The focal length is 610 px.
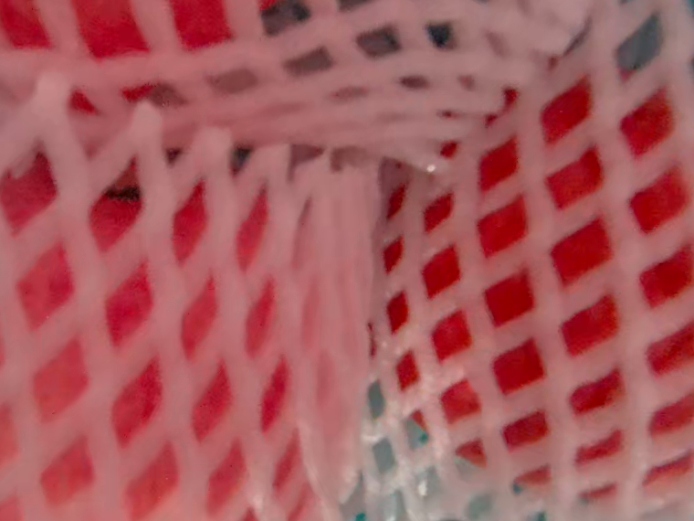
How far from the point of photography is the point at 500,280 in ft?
0.320

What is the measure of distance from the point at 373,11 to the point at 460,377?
0.054 metres

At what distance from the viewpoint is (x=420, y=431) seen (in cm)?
11.5

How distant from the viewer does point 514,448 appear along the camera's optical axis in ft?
0.344

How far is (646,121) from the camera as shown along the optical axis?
9.5 cm

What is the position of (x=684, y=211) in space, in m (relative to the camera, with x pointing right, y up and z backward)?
(0.039, 0.006, -0.094)

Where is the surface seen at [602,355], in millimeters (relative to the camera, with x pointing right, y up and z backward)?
(31, -11, -96)

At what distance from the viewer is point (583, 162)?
9.5 centimetres

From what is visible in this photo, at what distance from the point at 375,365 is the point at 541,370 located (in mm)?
24

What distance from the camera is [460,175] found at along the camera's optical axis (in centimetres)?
9.9

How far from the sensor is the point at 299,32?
0.219 feet

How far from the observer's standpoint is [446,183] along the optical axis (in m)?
0.100

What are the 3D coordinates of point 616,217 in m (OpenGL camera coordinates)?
(0.032, 0.006, -0.094)

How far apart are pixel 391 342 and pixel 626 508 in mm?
37

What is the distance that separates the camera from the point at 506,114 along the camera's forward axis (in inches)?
3.82
